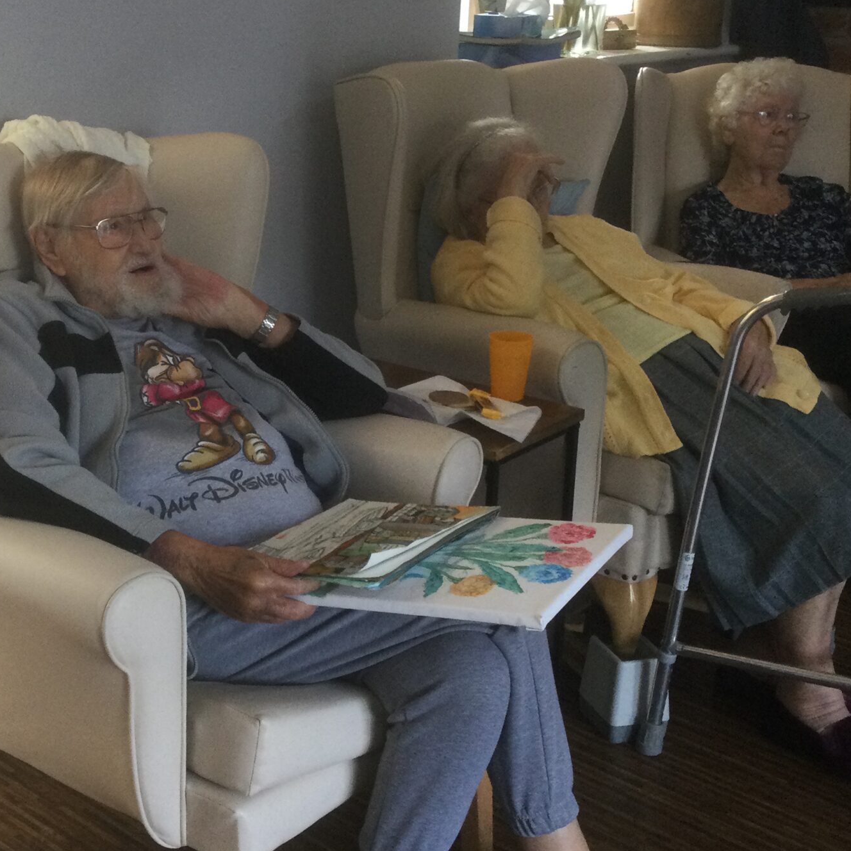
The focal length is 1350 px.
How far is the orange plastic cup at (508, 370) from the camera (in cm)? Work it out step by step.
Edges: (513, 330), (507, 400)
True size ≈ 11.3 cm
Size in the image = sqrt((513 - 507)^2 + (400 - 330)^2) = 70 px
Depth = focal length * true size / size in the image = 1350 * 11.3 / 70 = 217.9 cm
